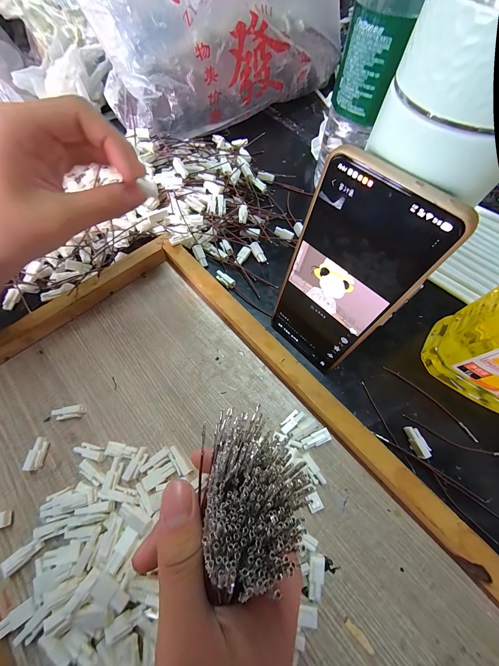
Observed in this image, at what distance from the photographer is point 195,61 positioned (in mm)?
328

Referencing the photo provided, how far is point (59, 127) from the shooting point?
0.482ft

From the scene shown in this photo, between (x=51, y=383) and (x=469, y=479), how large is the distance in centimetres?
38.8

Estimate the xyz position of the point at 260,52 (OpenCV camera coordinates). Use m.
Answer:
(0.017, -0.418, 0.366)

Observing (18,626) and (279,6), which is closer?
(18,626)

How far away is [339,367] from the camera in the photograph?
0.248 metres

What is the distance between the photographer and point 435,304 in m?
0.280

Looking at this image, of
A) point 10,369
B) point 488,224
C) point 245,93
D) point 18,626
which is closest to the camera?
point 18,626

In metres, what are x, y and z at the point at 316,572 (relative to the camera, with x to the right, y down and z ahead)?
(0.047, 0.168, 0.173)

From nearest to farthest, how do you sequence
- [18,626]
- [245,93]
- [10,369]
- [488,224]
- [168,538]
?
[168,538] < [18,626] < [10,369] < [488,224] < [245,93]

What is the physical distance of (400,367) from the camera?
0.809 feet

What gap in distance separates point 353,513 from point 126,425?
20.5cm

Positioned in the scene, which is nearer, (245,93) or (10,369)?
(10,369)

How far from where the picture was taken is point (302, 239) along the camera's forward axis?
0.569 feet

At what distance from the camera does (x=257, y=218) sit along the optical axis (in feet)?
1.073

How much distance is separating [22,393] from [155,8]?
46.7 cm

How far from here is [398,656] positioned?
0.533 ft

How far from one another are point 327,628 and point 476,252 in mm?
387

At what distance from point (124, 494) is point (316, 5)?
2.432 feet

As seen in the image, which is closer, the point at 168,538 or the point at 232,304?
the point at 168,538

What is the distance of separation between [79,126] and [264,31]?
396 millimetres

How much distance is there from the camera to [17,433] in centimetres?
22.1

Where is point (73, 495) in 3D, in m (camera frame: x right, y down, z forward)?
(-0.134, 0.124, 0.187)
